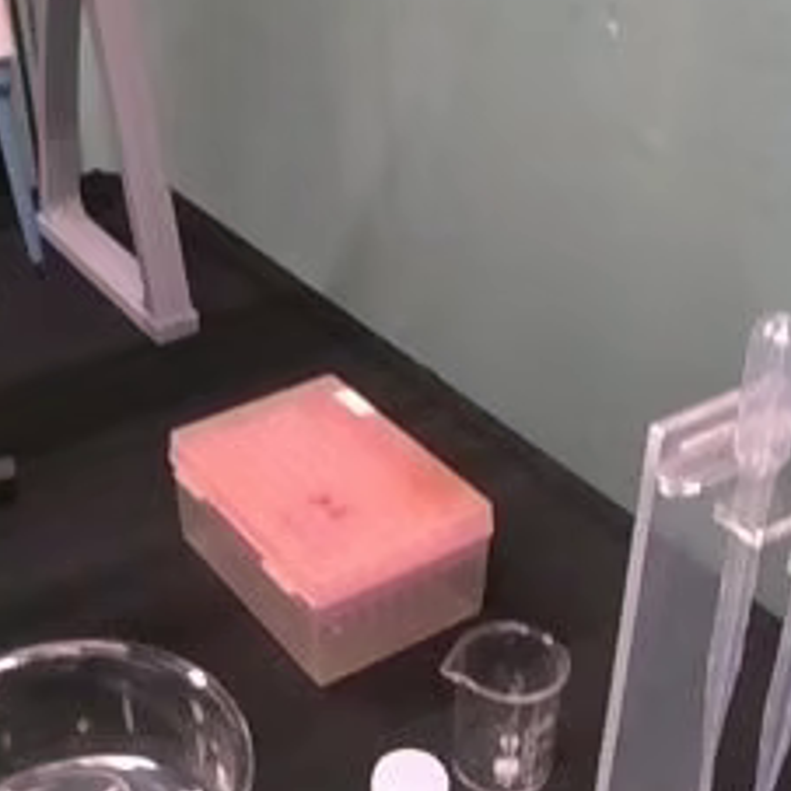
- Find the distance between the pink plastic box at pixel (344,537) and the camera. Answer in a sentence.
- From where the picture was taken, the pink plastic box at pixel (344,537) is about 20.4 inches away.
